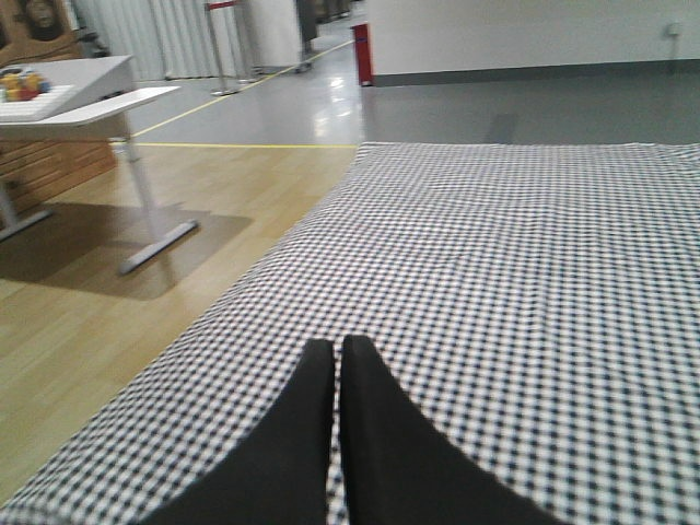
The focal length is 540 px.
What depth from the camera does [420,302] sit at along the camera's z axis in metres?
0.923

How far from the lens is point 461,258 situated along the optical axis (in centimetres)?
105.8

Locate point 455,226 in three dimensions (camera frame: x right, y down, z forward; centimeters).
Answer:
(26.2, -3.0, 119.1)

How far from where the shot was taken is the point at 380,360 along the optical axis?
0.336ft

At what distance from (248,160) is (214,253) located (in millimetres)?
1299

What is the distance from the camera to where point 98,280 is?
230.5 cm

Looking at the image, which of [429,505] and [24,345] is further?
[24,345]

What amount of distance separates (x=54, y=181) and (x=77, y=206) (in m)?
0.320

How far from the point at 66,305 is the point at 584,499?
2054 mm

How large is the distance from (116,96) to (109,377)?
1.171 meters

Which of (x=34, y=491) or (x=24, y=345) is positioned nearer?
(x=34, y=491)

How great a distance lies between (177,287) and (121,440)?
1.486m

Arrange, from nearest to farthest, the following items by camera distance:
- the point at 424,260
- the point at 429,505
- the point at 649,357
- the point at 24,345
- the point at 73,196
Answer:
the point at 429,505 < the point at 649,357 < the point at 424,260 < the point at 24,345 < the point at 73,196

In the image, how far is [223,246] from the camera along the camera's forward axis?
8.041 ft

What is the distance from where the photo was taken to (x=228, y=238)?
251.8cm

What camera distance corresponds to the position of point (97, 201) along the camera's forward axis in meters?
3.191

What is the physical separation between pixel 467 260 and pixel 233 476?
101.6 cm

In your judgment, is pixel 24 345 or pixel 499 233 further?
pixel 24 345

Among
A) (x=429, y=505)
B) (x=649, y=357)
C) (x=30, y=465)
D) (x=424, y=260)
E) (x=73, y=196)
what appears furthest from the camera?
(x=73, y=196)

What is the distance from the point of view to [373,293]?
3.236ft

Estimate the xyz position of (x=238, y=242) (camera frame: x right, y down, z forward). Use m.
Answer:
(-0.442, 0.008, 2.467)

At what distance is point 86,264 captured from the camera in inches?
96.66

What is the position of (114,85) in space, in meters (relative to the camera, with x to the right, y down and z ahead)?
(-0.908, -0.635, 2.238)
